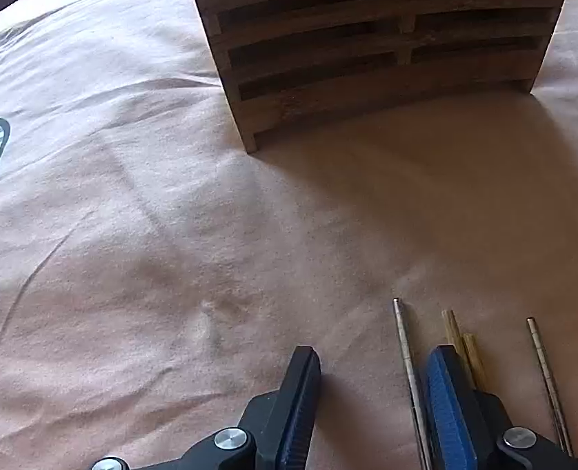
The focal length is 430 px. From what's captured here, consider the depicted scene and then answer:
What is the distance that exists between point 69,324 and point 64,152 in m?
0.095

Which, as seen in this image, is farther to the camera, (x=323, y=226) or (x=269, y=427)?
(x=323, y=226)

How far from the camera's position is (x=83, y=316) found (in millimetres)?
145

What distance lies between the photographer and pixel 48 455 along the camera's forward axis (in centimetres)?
11.8

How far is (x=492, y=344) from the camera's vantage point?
11.8cm

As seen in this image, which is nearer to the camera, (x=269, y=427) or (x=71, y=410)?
(x=269, y=427)

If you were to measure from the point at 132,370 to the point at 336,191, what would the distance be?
3.82 inches

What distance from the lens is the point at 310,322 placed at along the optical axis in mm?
132

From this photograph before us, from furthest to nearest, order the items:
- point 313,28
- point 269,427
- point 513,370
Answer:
point 313,28, point 513,370, point 269,427

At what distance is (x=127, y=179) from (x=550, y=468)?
17.9cm

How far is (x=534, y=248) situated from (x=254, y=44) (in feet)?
0.399

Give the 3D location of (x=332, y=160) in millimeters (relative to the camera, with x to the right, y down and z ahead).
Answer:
(17, -29, 164)

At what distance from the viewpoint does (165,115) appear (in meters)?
0.194

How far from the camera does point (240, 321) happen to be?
0.445 ft

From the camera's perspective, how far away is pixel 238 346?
13.1 cm

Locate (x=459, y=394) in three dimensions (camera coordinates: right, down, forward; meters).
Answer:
(0.038, 0.037, 0.087)

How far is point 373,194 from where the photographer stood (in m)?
0.153

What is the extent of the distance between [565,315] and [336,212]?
3.48 inches

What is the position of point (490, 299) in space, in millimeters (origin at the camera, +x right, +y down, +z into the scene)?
(65, 21, 125)

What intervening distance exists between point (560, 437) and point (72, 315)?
17.3 cm

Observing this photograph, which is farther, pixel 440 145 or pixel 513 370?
pixel 440 145

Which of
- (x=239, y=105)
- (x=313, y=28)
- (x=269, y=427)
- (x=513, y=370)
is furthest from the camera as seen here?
(x=239, y=105)

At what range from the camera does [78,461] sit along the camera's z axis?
116 mm
